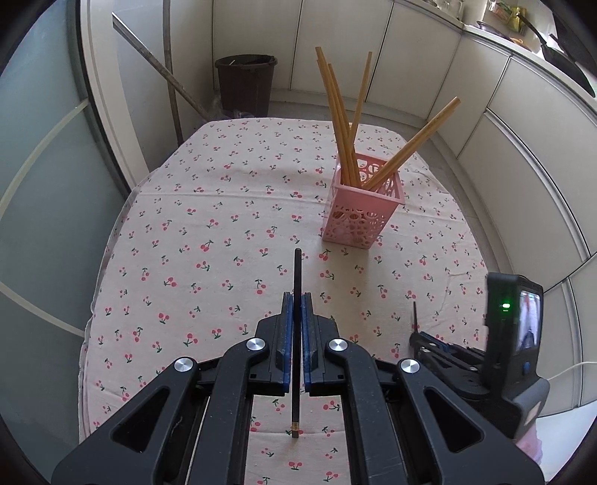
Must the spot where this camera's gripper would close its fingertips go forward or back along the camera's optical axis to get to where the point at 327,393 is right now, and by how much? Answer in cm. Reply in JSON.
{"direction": "back", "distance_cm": 6.5}

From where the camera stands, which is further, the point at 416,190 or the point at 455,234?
the point at 416,190

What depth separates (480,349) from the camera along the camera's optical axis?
0.773 feet

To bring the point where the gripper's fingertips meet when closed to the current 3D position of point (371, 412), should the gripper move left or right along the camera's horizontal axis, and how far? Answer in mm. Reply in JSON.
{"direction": "right", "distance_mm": 18}

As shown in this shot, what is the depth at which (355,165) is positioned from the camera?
0.840 feet

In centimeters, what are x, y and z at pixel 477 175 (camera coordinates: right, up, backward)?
(78.4, 30.0, -74.6)

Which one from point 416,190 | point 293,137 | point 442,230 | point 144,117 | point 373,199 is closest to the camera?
point 373,199

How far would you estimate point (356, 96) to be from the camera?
39.90 inches

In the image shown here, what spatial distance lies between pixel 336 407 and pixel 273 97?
4.169 ft

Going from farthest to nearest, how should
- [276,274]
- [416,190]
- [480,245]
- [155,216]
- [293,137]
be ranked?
[480,245] > [293,137] > [416,190] > [155,216] > [276,274]

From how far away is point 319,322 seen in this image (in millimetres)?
90

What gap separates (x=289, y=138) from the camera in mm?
419

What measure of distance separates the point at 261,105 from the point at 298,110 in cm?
25.3

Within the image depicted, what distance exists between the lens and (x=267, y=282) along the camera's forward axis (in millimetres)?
265

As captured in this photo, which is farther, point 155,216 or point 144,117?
point 144,117

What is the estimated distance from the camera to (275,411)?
0.612 feet

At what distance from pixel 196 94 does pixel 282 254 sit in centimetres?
88.7

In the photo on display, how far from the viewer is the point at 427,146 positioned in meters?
1.052

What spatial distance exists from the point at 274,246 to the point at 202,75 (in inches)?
37.82

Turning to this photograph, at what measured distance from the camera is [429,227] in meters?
0.345

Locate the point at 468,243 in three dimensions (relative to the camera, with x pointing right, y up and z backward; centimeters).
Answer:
(31.4, 0.0, -34.0)

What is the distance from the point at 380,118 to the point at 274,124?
972 mm

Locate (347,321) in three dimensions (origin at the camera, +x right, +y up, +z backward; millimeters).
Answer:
(57, -89, -250)

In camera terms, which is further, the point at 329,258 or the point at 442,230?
the point at 442,230

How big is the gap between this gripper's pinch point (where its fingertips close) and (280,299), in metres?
0.129

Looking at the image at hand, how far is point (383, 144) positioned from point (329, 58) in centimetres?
76.4

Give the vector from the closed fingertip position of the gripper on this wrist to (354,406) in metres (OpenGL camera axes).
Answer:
(0.015, -0.007, 0.083)
